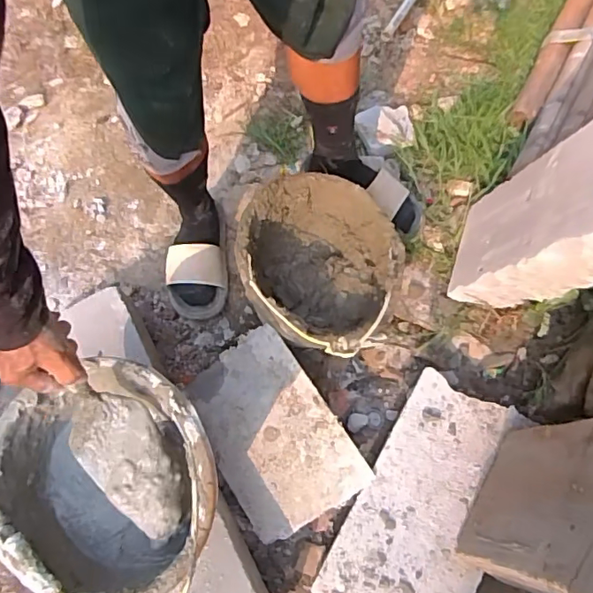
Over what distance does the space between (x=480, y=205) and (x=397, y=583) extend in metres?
0.634

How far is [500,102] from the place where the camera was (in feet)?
3.792

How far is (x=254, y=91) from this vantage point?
1.240 meters

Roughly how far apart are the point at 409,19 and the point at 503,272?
32.69 inches

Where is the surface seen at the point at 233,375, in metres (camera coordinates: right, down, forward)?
(-0.104, 0.131, 0.838)

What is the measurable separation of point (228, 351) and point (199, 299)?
0.463 feet

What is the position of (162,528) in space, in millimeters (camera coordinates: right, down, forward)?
(-149, 258, 546)

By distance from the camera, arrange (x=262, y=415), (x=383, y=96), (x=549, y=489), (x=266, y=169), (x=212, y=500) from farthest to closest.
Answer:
(x=383, y=96) → (x=266, y=169) → (x=262, y=415) → (x=549, y=489) → (x=212, y=500)

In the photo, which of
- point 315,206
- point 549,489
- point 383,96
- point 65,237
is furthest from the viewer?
point 383,96

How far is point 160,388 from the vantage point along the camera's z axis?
1.919 feet

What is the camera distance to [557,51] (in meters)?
1.181

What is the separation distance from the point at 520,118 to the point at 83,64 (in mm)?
958

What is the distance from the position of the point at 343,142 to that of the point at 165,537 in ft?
2.265

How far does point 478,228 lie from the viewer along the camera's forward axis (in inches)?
36.17

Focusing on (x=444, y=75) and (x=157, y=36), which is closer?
(x=157, y=36)

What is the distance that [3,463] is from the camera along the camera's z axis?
1.893 feet

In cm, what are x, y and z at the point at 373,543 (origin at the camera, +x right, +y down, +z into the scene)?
(11.0, 35.9, 73.2)

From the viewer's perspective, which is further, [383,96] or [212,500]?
[383,96]

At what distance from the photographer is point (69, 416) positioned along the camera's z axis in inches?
26.24

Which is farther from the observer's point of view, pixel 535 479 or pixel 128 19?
pixel 535 479

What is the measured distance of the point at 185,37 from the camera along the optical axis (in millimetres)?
581

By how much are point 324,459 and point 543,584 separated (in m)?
0.335

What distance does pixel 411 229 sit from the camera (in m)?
1.005
